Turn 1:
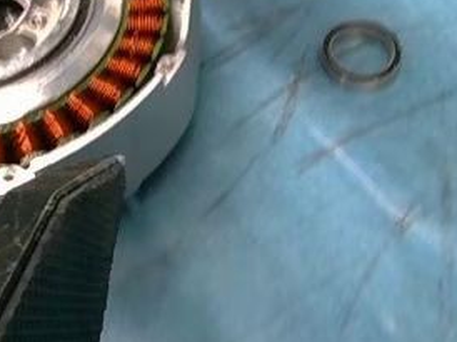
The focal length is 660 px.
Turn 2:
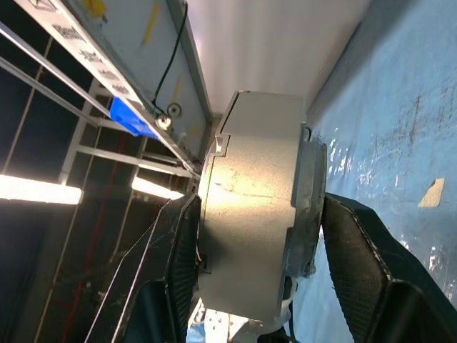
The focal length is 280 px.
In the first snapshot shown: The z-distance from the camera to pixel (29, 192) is 8.5 centimetres.
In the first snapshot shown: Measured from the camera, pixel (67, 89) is 12.6 centimetres away.
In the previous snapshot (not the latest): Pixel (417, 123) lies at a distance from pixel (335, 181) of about 2.6 centimetres.
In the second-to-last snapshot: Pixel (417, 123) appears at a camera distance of 15.5 centimetres.
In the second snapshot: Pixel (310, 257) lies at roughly 9.2 centimetres from the camera.
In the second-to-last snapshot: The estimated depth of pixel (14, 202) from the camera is 8.3 centimetres.
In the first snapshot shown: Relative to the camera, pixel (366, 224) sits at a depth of 14.2 centimetres.
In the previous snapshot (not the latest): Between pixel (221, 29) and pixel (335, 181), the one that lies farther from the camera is pixel (221, 29).
